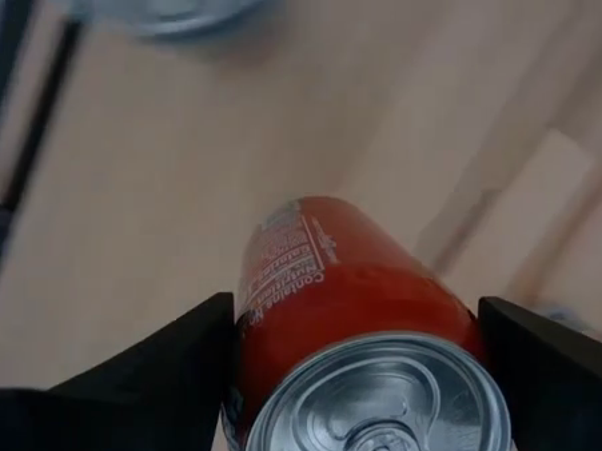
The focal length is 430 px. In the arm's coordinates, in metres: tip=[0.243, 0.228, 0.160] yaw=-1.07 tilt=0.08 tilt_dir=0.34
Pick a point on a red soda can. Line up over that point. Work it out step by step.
Red soda can: at (366, 388)
Going straight down, the gripper lands at: (368, 319)
Error right in the image ≈ -0.003 m
Error up in the image ≈ 0.001 m
Image right, in the arm's axes = (cos(yaw), sin(yaw)) = (cos(-1.07), sin(-1.07)) = (0.480, -0.877)
Image up, in the arm's axes = (-sin(yaw), cos(yaw)) = (0.877, 0.480)
Move = error right × image right + error up × image up = -0.003 × (0.480, -0.877) + 0.001 × (0.877, 0.480) = (-0.001, 0.003) m
New position = tip + move = (0.243, 0.228) + (-0.001, 0.003) = (0.242, 0.231) m
Length of the move = √((-0.001)² + 0.003²) = 0.003 m
Lined up already (within 0.02 m)? 0.003 < 0.02, so yes
